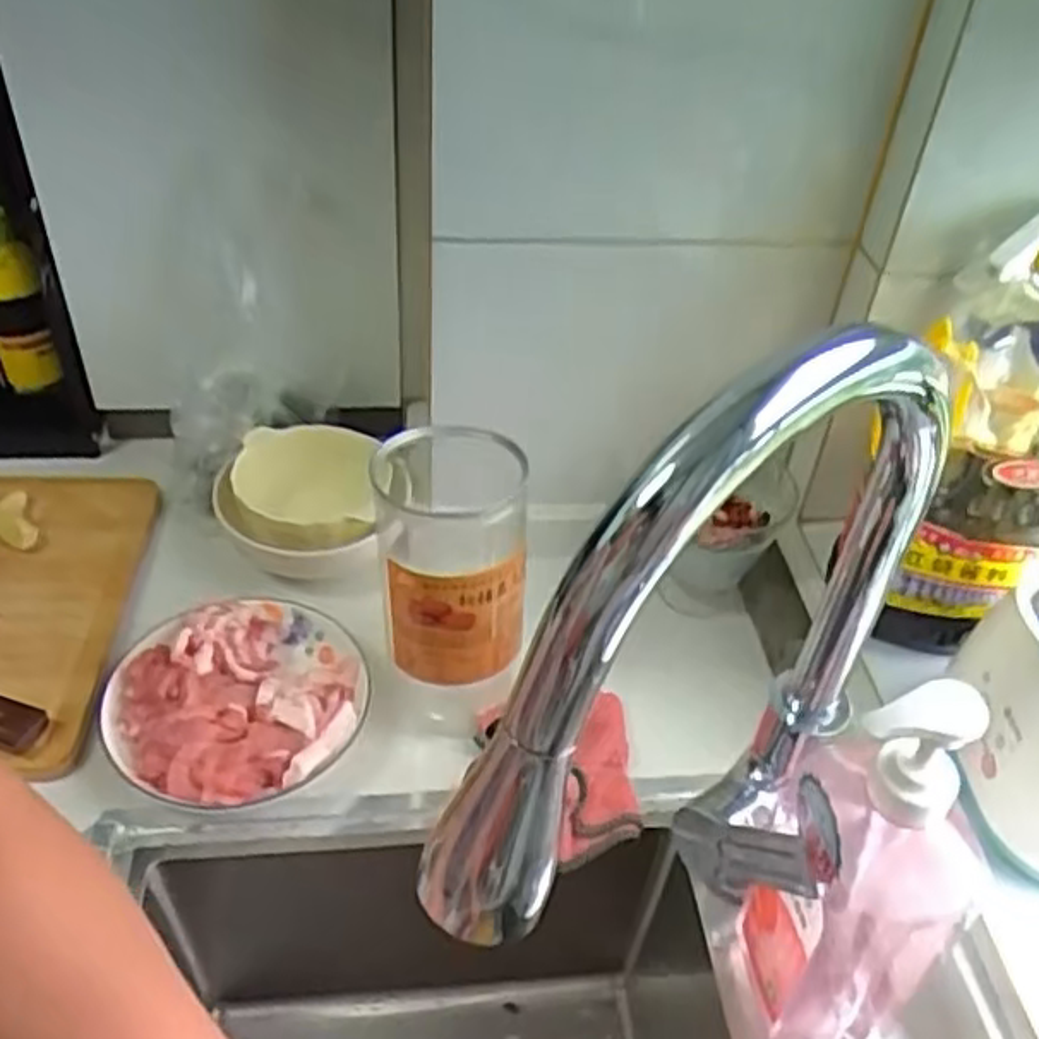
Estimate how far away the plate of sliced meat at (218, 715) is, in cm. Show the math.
Edges: (100, 702), (368, 702)
True size: about 18.8 cm
Size in the image = 368 - 100 = 268 px
Focal length: about 990 px
Distance = focal length * true size / size in the image = 990 * 18.8 / 268 = 69.4 cm
